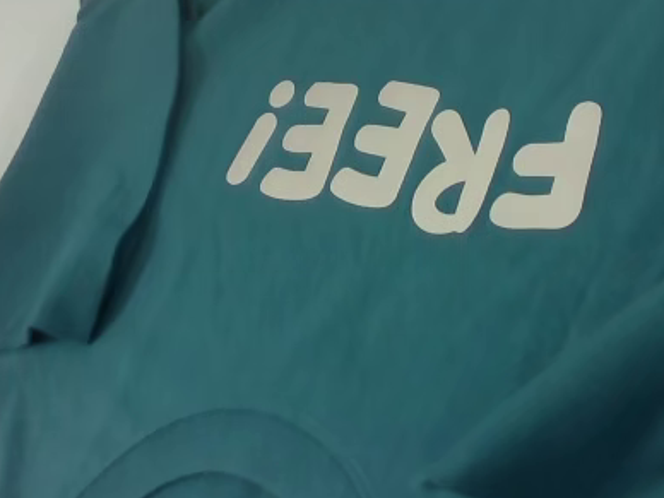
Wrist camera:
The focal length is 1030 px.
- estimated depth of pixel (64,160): 21 in
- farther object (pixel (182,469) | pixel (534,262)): Pixel (182,469)
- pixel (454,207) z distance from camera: 15 in
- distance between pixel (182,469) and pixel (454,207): 6 in
